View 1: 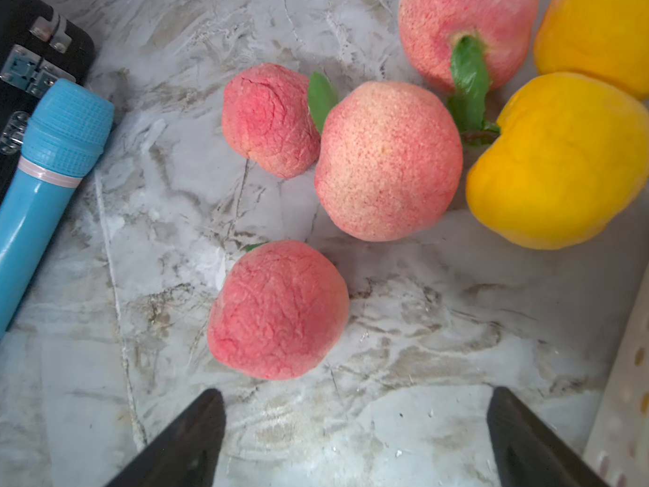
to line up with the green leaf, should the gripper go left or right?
right

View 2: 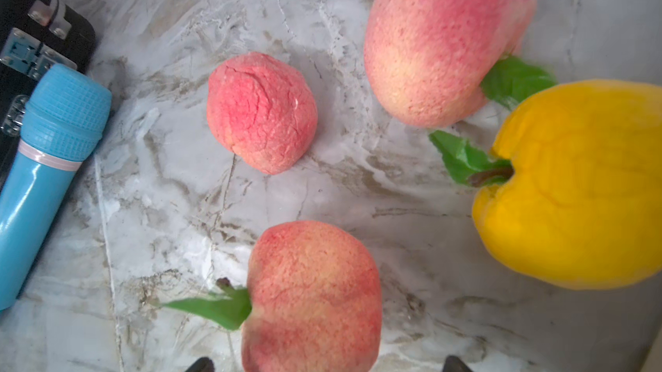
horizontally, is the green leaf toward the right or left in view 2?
right

